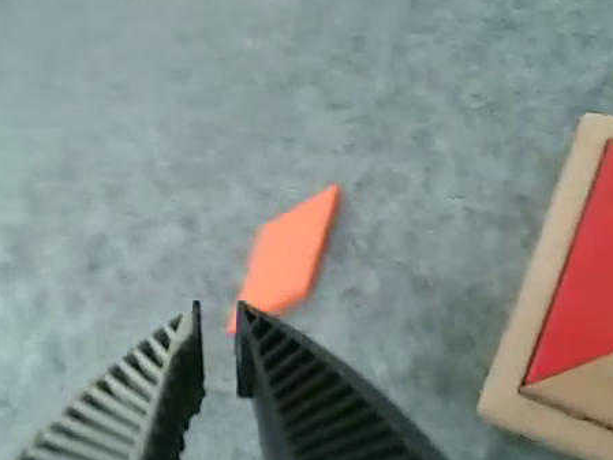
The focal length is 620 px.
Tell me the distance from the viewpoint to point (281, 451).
Approximately 91 mm.
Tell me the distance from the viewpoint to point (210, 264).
Approximately 260 mm.
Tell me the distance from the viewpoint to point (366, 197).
Approximately 259 mm.
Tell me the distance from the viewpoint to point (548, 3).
Approximately 281 mm.
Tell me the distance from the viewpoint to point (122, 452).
Approximately 85 mm.
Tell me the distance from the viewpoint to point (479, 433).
Approximately 207 mm.
